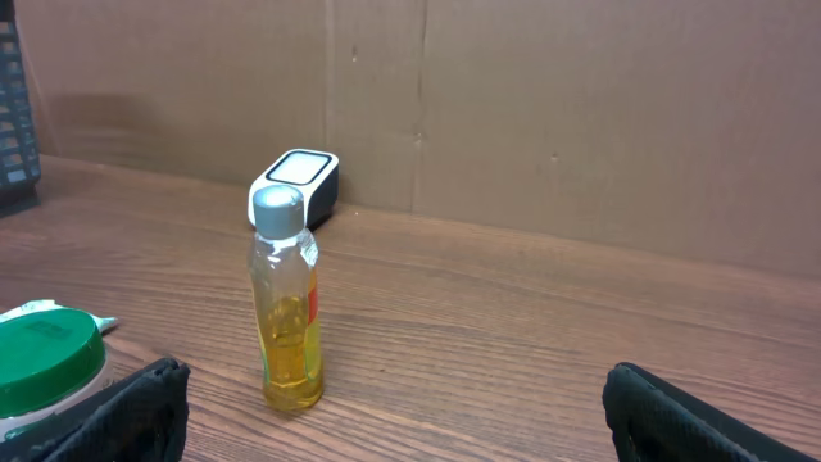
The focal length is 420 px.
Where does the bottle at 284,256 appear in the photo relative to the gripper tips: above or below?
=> Above.
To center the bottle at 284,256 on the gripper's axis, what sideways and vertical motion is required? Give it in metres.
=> Left: 0.079 m, down: 0.054 m.
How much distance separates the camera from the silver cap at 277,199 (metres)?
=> Approx. 0.254 m.
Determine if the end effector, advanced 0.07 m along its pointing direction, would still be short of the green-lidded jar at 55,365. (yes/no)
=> Yes.
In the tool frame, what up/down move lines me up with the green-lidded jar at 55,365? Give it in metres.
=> Down: 0.092 m.
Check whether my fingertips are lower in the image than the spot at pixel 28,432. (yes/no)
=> No.
